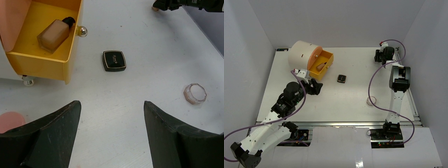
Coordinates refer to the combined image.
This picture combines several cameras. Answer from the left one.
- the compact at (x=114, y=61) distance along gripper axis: 266 millimeters.
